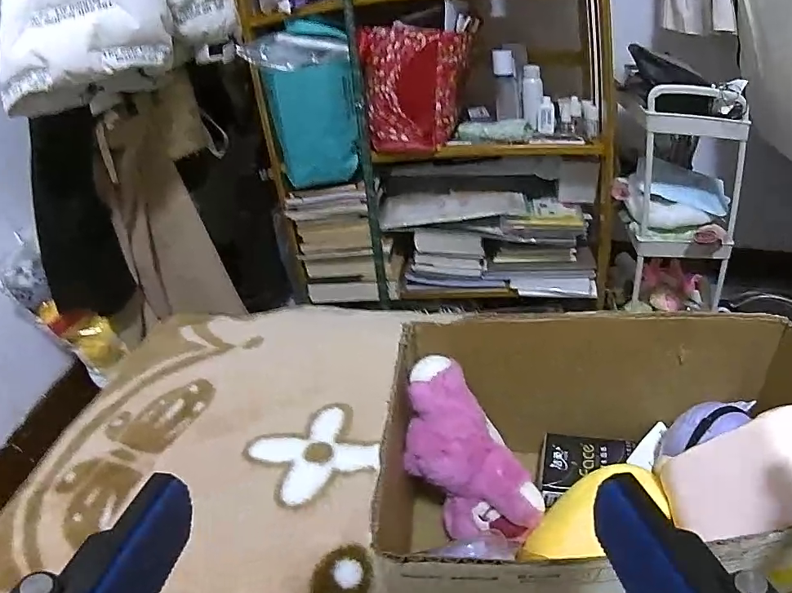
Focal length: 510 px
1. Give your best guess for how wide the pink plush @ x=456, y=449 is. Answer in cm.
4.2
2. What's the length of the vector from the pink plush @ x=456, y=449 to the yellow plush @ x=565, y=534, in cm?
7.1
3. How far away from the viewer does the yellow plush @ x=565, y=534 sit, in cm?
22.4
